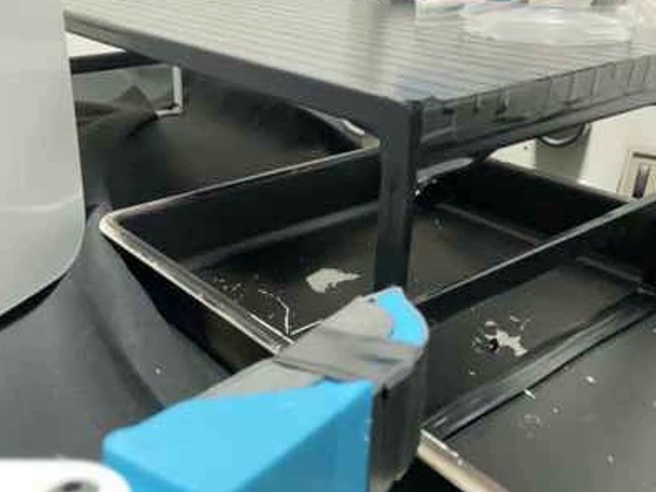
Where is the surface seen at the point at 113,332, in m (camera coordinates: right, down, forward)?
(-0.101, 0.041, 0.346)

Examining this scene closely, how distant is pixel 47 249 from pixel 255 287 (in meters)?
0.118

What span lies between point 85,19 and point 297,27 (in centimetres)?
11.7

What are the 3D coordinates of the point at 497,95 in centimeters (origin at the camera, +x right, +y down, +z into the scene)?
(5.9, -5.3, 26.3)

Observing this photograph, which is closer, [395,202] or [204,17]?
[395,202]

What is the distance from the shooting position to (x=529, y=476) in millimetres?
303

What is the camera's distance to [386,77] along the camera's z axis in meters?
0.274

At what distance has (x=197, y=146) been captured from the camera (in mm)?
675

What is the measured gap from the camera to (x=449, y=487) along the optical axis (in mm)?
247

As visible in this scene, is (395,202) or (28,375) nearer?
(395,202)

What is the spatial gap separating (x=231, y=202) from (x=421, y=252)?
0.129m

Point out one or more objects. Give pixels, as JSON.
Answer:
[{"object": "clear lid", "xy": [545, 17]}]

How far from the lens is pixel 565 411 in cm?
34.1

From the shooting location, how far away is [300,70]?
0.282 m

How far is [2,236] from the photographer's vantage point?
1.210 feet

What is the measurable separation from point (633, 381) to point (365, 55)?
0.201m

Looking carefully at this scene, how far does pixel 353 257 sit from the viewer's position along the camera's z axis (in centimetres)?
47.3

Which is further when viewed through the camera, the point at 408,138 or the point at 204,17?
the point at 204,17
